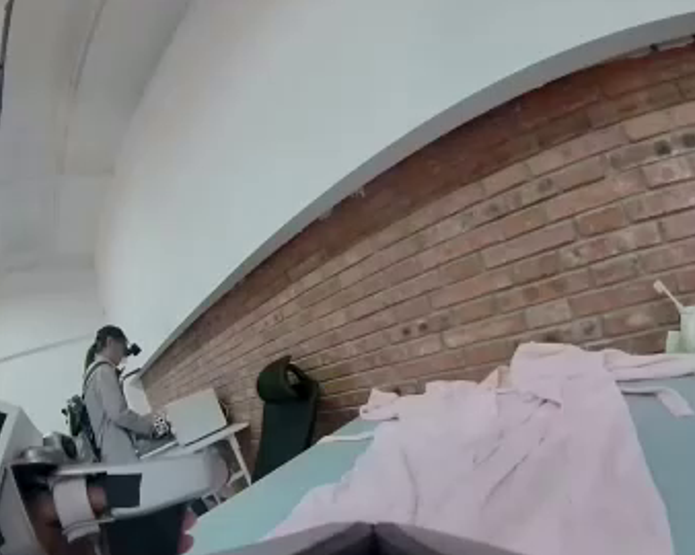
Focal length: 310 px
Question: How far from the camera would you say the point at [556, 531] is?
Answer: approximately 16.5 centimetres

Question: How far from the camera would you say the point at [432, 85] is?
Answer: approximately 70.9 centimetres

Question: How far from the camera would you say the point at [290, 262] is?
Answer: approximately 126.0 centimetres

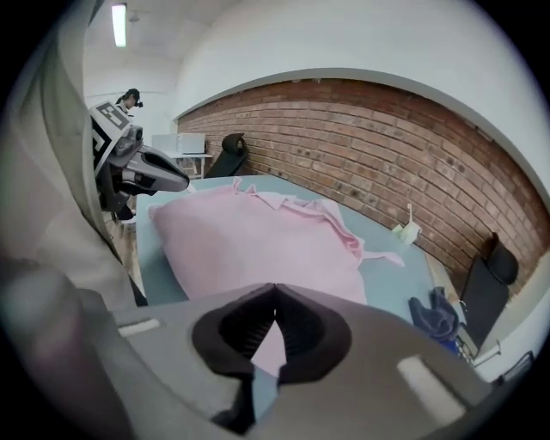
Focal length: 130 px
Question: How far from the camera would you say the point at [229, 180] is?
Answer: approximately 63.1 centimetres

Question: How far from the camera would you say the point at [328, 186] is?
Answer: approximately 70.0 centimetres

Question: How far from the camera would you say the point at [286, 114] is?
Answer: approximately 72.8 centimetres

